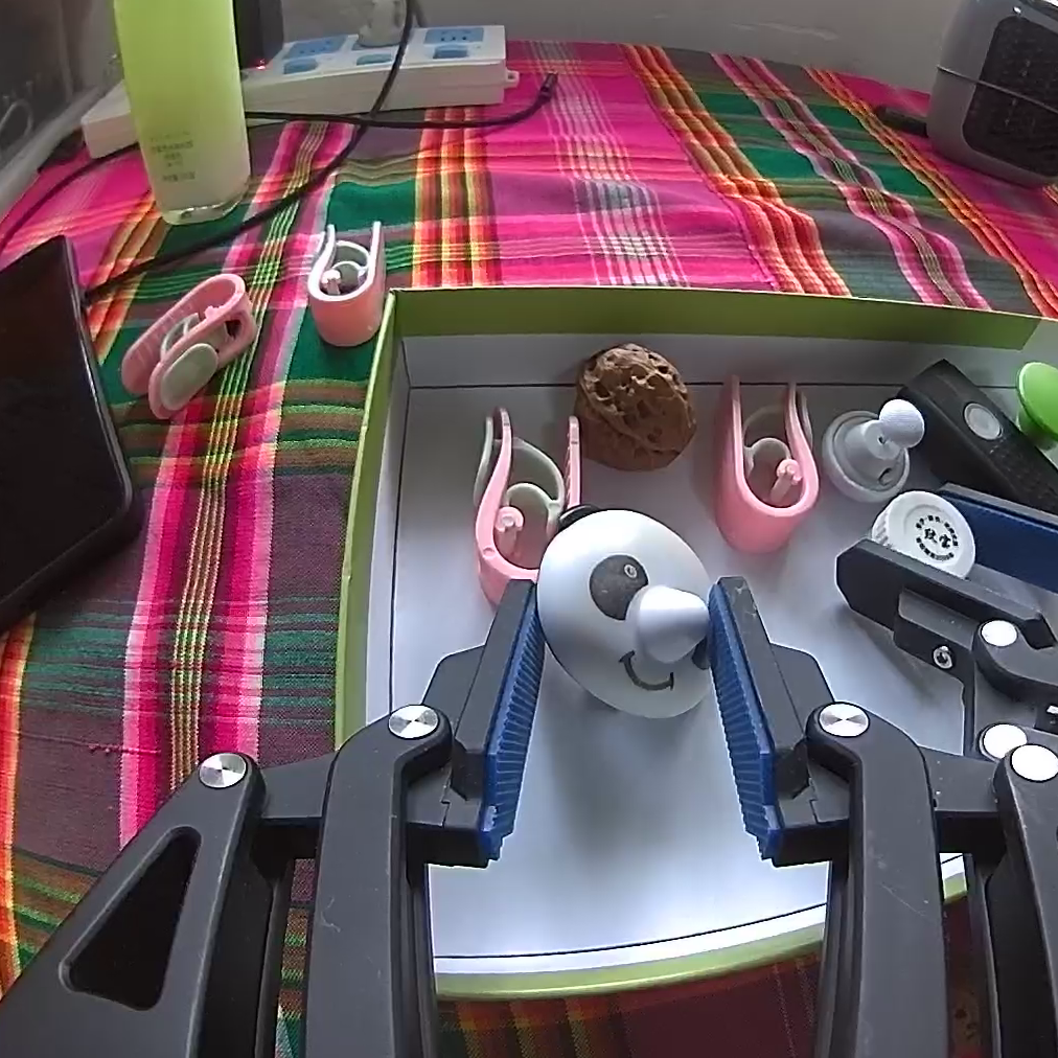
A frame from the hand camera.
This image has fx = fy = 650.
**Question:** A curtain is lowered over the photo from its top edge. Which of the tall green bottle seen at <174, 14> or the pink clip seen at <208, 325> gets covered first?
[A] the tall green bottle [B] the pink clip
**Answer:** A

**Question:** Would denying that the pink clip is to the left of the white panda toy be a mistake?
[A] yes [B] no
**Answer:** A

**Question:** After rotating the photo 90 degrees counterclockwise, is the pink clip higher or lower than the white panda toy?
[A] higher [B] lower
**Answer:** B

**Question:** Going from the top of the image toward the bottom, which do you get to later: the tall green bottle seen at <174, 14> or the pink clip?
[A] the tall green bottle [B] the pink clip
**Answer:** B

